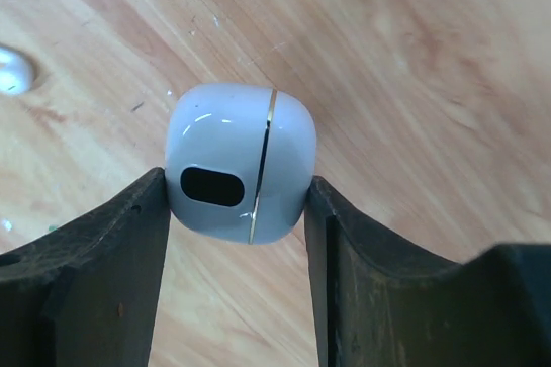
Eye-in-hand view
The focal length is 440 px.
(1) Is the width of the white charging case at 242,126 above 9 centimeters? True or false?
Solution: false
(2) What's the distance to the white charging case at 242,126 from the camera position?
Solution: Looks like 0.117 meters.
